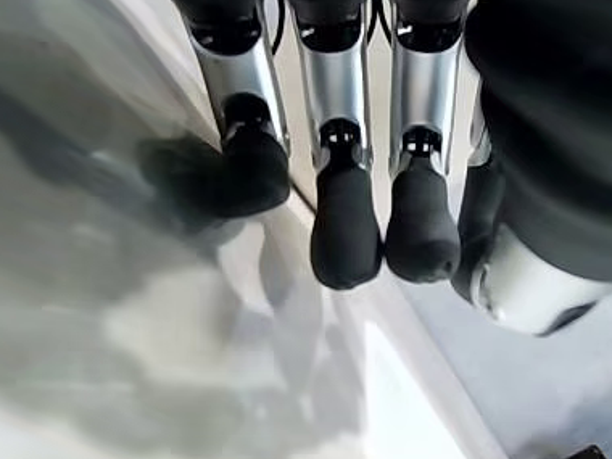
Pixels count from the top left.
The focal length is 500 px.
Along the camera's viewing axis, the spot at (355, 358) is 6.6 inches out.
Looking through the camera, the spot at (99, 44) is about 5.3 inches away.
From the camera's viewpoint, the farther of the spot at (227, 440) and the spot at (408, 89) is the spot at (408, 89).
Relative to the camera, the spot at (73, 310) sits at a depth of 3.4 inches.
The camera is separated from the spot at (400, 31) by 4.4 inches.
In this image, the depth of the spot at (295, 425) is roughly 4.5 inches.
